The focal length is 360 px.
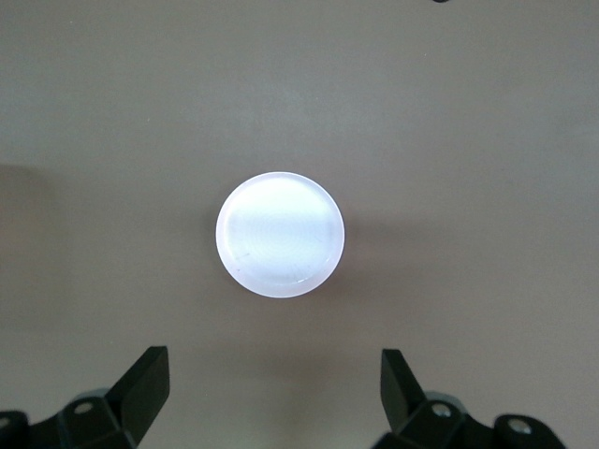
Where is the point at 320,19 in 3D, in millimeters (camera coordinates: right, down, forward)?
(26, -283, 491)

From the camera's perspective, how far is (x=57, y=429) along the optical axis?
3.88 inches

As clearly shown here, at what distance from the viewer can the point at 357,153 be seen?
52.0cm

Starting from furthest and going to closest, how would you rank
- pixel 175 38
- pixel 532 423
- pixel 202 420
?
1. pixel 202 420
2. pixel 175 38
3. pixel 532 423

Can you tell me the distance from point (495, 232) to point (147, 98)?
543 millimetres

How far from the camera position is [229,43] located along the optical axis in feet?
1.628

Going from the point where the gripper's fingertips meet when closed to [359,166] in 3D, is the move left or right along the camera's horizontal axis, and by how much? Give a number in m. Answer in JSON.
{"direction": "right", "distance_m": 0.095}

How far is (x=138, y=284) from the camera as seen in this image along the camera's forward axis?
0.552 metres

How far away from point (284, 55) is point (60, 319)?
0.524 m

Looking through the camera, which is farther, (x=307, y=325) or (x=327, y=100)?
(x=307, y=325)

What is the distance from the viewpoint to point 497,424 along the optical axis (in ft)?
0.323

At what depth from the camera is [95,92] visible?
0.506 meters

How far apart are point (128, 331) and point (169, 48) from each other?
0.427 m

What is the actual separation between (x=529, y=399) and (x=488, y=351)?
11.3 cm

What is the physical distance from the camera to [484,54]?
1.634 feet

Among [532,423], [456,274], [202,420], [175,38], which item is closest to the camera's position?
[532,423]

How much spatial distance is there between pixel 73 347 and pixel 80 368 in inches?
1.42

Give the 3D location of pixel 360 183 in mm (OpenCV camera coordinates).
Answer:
(86, -61, 528)

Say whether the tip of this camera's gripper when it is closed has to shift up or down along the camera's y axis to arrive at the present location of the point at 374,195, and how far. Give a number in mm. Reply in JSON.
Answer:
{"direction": "up", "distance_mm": 104}

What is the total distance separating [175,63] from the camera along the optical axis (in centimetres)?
50.0

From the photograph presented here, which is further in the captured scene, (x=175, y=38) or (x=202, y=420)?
(x=202, y=420)

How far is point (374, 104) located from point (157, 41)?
0.313 m

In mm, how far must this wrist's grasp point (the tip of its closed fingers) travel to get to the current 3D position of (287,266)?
380

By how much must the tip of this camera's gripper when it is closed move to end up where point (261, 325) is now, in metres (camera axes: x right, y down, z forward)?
(-0.052, 0.096, 0.399)

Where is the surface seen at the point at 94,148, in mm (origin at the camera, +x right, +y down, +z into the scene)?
(-298, -112, 519)

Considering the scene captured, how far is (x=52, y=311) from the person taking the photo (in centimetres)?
55.9

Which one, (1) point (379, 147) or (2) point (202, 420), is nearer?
(1) point (379, 147)
